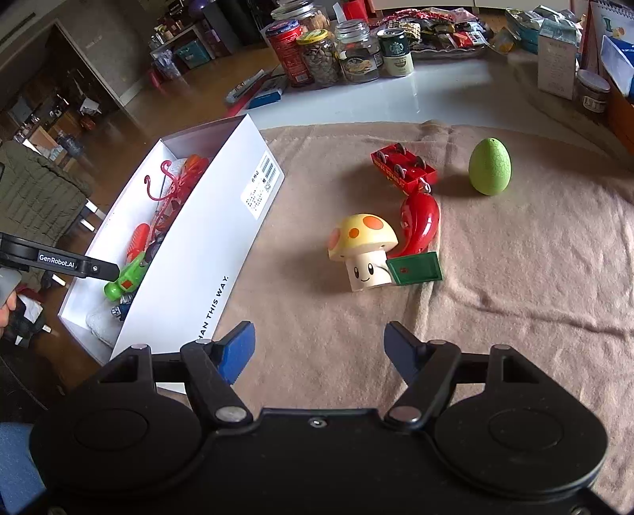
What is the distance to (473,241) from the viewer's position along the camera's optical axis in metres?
0.276

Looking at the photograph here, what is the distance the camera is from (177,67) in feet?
8.468

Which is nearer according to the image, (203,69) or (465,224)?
(465,224)

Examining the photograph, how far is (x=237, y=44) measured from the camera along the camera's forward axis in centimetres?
222.8

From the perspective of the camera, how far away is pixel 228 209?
327 mm

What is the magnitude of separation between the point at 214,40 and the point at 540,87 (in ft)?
9.612

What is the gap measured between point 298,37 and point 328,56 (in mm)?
76

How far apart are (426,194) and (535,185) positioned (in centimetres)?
15.0

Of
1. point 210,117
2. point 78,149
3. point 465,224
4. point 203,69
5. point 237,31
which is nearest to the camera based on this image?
point 465,224

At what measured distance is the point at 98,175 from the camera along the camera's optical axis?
6.205 ft

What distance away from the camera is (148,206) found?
1.383 ft

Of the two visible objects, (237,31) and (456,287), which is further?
(237,31)

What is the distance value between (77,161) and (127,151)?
6.861 feet

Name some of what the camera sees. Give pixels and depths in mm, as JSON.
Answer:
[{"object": "mushroom", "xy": [363, 250], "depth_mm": 258}]

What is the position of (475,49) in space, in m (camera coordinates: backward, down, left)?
(-0.420, -0.421, -0.312)

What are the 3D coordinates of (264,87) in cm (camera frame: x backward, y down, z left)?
(-62.7, -41.8, 13.4)

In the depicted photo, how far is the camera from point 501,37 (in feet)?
1.300

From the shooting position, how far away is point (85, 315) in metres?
0.330
